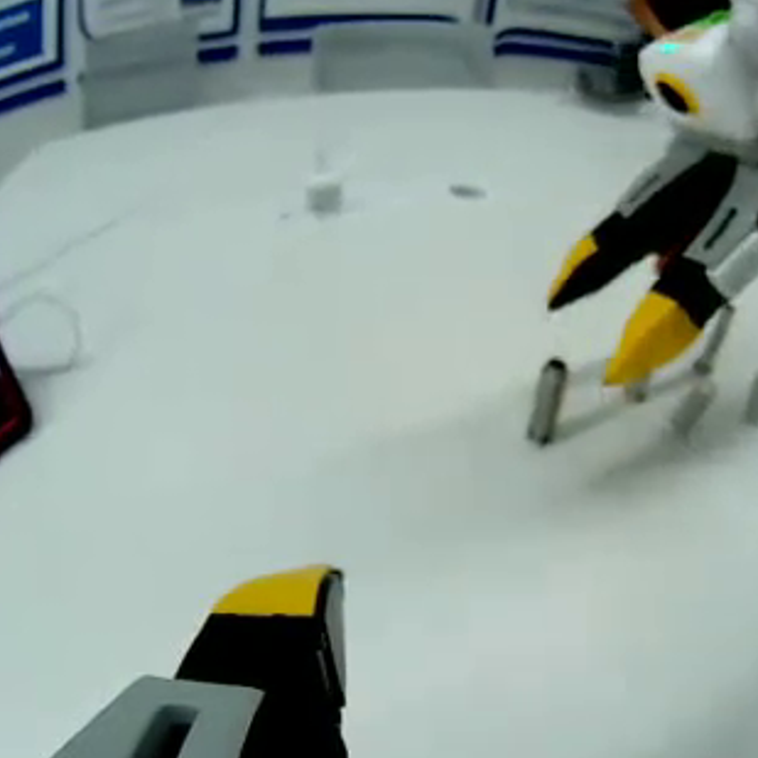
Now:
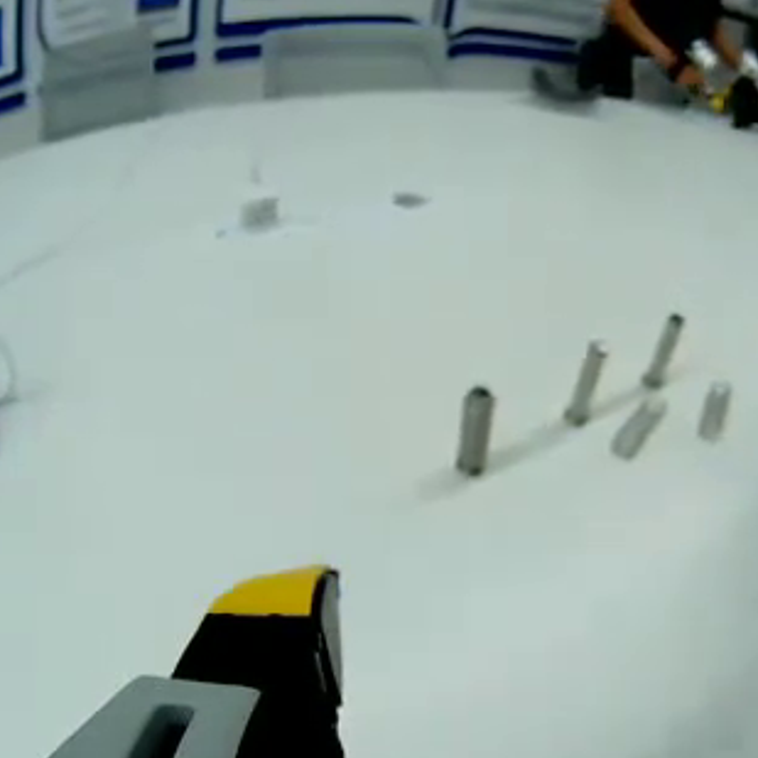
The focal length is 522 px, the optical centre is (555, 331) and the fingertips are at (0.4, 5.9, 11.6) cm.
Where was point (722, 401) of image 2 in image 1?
out of view
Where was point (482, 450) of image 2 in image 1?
[552, 419]
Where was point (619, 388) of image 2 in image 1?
[672, 372]
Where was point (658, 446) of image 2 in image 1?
[709, 428]
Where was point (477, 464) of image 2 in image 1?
[547, 433]
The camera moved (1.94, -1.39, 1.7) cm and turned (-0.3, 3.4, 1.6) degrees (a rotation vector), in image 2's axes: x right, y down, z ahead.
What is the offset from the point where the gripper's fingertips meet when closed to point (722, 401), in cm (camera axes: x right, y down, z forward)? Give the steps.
Match in image 1: out of view, so can't triangulate
Estimated depth ≈ 35.5 cm
Right of the camera ≈ 11.9 cm
Down from the camera ≈ 4.9 cm
From the fingertips = (right, down, depth) − fingertips = (11.9, 4.9, 35.5) − (0.4, 5.9, 11.6) = (11.5, -1.0, 23.9) cm
Between the fingers? no
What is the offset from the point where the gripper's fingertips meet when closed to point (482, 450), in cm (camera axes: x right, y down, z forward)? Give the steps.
Match in image 1: (552, 419)
Lens distortion: small
Corrected for the turn = (552, 419) rotated by (0.3, -3.4, -1.6) degrees = (523, 417)
Parallax in x = 523 − 482 = 41 px
Pixels from centre = 523 − 555 = -32 px
Depth = (focal length × move right − pixels from centre × move ahead) ÷ parallax = (522 × 1.94 − (-32) × 1.7) ÷ 41 = (1012.68 − (-54.4)) ÷ 41 = 1067.08 ÷ 41 = 26.0 cm
Right of the camera = (x − centre x) × depth ÷ focal length = (482 − 555) × 26.0 ÷ 522 = -3.6 cm
Down from the camera = (y − centre y) × depth ÷ focal length = (450 − 331) × 26.0 ÷ 522 = 5.9 cm
From the fingertips = (right, down, depth) − fingertips = (-3.6, 5.9, 26.0) − (0.4, 5.9, 11.6) = (-4.0, 0.0, 14.4) cm
Between the fingers? no
